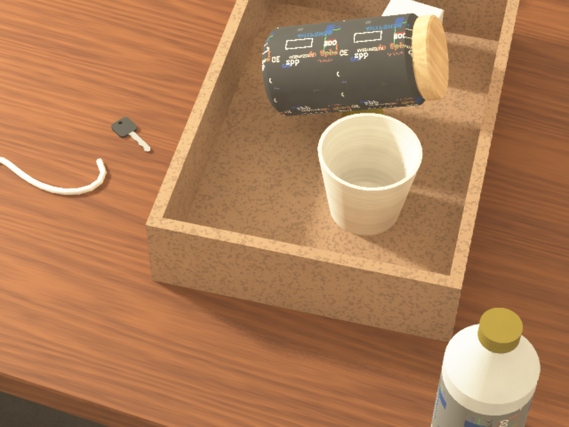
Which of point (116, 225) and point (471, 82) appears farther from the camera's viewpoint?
point (471, 82)

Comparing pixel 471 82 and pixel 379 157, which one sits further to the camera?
pixel 471 82

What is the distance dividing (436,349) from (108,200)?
12.83 inches

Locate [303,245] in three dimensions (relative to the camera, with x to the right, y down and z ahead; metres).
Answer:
(0.017, 0.028, 1.163)

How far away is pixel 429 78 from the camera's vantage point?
113.7 centimetres

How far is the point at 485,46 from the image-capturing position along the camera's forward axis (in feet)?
4.353

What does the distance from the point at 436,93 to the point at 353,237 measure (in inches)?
5.68

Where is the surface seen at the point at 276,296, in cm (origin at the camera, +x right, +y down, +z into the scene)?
(-0.7, 7.0, 111.4)

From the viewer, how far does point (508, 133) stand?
125.5cm

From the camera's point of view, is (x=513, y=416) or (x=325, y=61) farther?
(x=325, y=61)

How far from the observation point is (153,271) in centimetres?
113.1

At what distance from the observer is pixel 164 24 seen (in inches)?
52.99

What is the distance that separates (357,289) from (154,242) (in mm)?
173

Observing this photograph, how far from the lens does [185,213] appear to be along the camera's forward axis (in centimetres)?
117.0

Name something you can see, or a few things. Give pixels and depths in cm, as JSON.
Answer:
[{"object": "jar", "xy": [356, 64], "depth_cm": 114.9}, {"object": "cup", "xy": [368, 164], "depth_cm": 119.3}]

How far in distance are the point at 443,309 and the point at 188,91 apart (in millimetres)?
365

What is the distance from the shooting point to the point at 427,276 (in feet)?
3.456

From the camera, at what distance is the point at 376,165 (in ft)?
3.908
